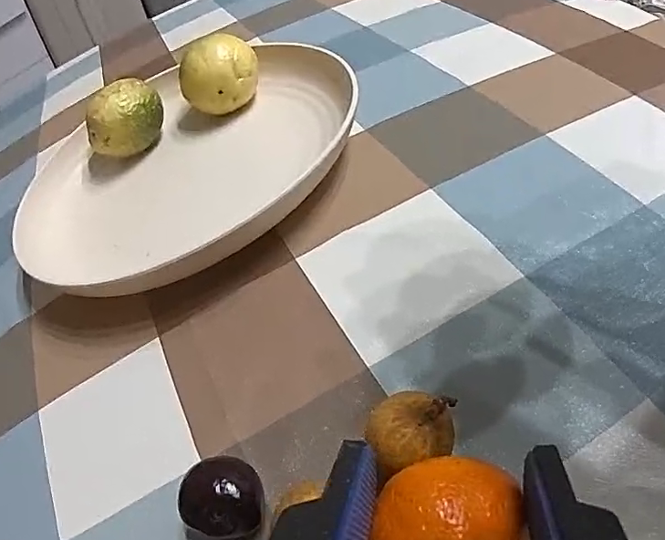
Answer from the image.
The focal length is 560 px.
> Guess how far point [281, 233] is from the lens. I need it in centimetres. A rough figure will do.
About 27 cm
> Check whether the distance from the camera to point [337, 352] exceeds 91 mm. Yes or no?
Yes
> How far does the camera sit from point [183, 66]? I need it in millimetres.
About 342 mm
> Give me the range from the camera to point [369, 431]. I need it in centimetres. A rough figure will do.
About 17 cm
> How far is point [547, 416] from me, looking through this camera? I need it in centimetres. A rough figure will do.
About 18 cm
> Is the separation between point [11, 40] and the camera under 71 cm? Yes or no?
No
